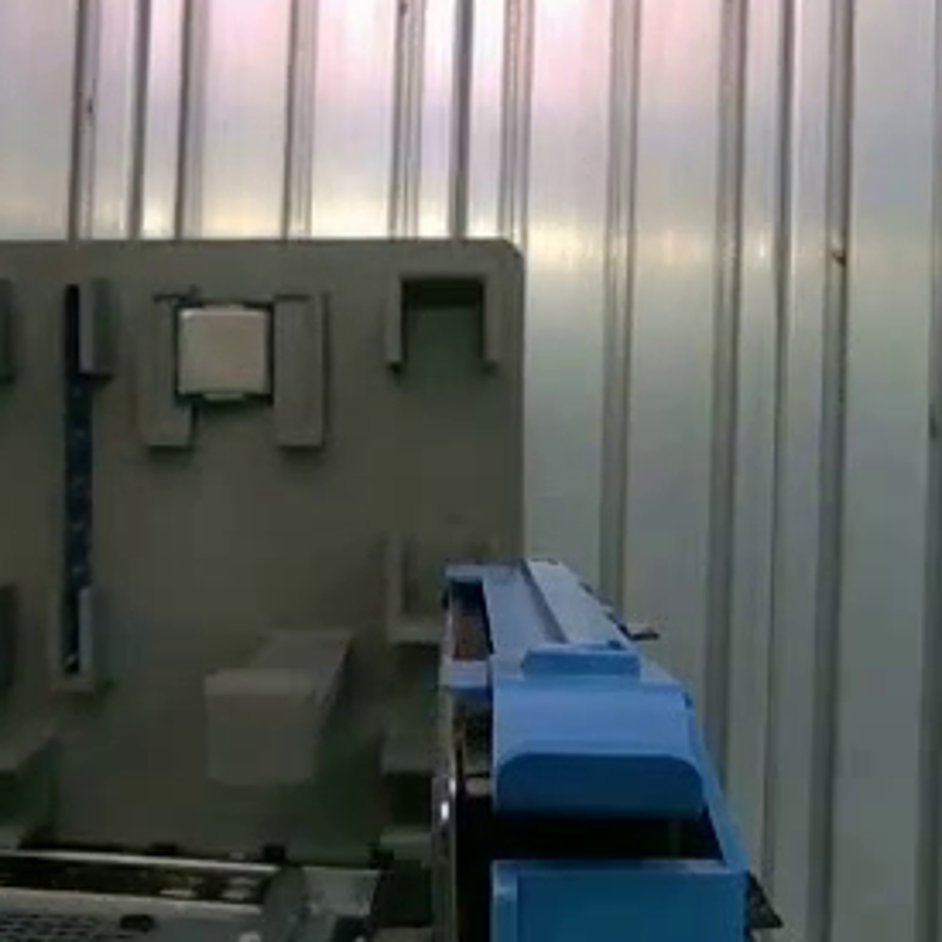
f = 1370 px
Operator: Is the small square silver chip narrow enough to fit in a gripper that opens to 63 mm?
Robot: Yes.
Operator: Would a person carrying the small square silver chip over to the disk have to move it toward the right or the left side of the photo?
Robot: Right.
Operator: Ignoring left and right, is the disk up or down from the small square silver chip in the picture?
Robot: Down.
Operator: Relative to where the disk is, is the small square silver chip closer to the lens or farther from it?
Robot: Farther.
